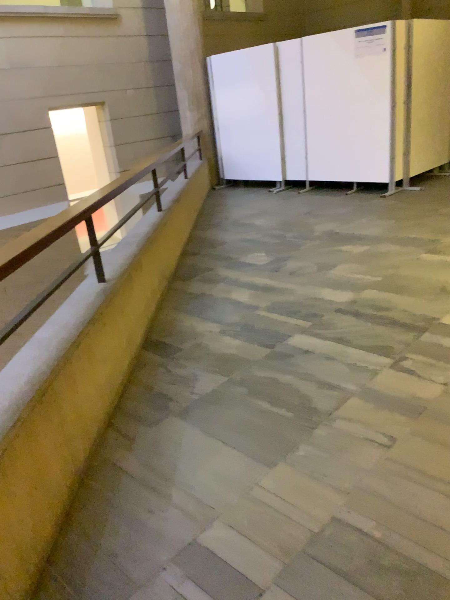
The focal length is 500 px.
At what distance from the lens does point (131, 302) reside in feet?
9.84

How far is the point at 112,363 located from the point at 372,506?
140cm

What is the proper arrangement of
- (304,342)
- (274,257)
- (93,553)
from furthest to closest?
(274,257), (304,342), (93,553)

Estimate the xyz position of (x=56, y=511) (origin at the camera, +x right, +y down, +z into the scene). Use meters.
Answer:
(-0.60, 0.77, 1.78)

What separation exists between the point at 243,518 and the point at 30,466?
2.41 ft

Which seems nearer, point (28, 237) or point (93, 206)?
point (28, 237)

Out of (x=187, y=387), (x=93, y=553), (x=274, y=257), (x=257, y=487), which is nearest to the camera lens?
(x=93, y=553)

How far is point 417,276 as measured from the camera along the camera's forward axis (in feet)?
11.8

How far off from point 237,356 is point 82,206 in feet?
3.78

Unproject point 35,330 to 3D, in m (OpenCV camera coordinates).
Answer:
(-0.81, 0.16, 2.15)

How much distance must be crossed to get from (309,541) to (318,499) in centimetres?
18

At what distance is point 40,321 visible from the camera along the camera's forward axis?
7.15 feet

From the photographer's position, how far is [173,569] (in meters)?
1.56

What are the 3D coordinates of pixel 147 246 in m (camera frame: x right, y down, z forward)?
(-0.56, -0.35, 3.67)

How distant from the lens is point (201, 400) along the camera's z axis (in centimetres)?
242

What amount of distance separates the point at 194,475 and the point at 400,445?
82 centimetres

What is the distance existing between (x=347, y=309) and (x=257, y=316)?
22.6 inches

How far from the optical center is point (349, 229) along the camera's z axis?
4926 mm

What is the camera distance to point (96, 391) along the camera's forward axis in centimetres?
226

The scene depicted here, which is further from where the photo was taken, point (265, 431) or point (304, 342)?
point (304, 342)

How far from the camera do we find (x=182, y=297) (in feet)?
12.3

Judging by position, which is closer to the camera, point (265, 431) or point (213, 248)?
point (265, 431)

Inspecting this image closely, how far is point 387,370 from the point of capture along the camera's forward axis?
2490 mm
